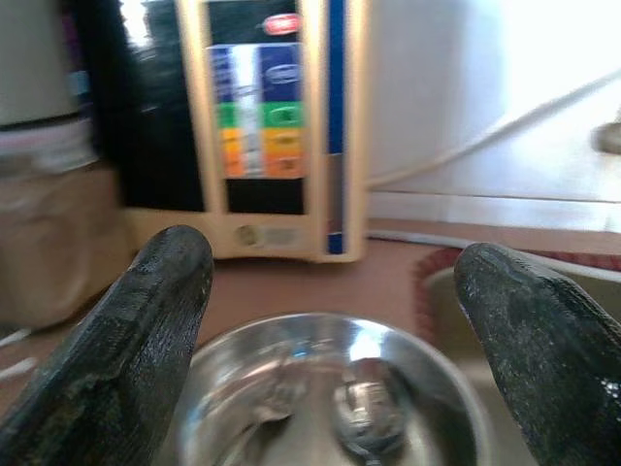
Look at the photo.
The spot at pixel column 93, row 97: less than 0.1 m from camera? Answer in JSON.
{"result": false}

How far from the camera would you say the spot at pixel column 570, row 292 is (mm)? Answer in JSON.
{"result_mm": 70}

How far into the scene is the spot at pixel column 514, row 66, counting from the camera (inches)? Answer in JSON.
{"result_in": 16}

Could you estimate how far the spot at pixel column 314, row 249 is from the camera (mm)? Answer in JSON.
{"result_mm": 340}

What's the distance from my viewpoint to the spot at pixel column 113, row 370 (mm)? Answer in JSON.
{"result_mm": 56}

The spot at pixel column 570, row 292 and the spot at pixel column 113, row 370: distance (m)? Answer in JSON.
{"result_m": 0.08}

